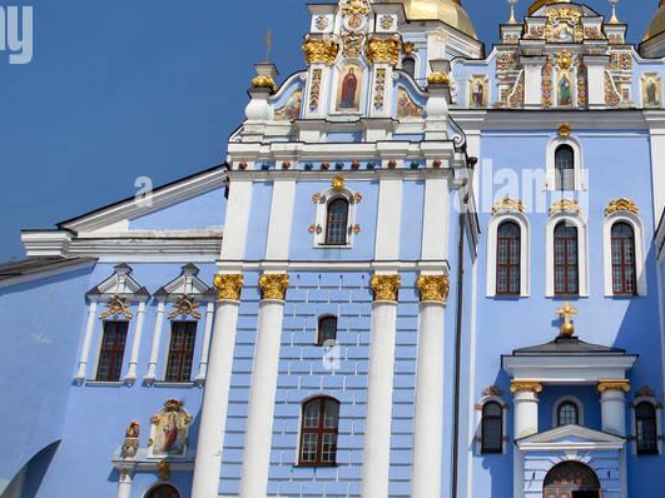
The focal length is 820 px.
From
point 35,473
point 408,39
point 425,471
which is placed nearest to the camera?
point 425,471

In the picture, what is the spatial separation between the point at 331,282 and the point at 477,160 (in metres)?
7.34

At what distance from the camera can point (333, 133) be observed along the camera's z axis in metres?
21.8

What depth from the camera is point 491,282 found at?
23.9 m

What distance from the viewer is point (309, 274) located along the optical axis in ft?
67.3

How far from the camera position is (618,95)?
25.6 m

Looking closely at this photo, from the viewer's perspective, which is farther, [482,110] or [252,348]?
[482,110]

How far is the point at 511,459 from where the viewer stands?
21846 millimetres

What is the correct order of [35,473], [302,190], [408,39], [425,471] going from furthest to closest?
1. [408,39]
2. [35,473]
3. [302,190]
4. [425,471]

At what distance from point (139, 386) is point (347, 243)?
854 cm

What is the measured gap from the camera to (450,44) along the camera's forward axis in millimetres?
30985

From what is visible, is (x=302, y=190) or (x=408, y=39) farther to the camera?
(x=408, y=39)

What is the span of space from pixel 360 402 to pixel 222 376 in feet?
10.8

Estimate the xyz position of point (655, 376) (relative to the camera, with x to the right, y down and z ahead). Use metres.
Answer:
(9.01, 3.59, 21.76)

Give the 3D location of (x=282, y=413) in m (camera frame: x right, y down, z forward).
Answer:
(-1.05, 3.78, 19.60)

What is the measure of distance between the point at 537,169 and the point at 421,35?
8.82 metres

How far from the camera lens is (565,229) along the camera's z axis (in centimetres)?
2428

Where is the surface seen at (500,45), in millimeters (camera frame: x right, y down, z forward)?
(5621, -6876, 27090)

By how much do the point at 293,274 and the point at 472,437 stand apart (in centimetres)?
670

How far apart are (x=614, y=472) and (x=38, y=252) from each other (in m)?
19.1

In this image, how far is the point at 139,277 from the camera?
26.8 m

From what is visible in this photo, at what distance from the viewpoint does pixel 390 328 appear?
19.4m

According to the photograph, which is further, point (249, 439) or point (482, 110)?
point (482, 110)
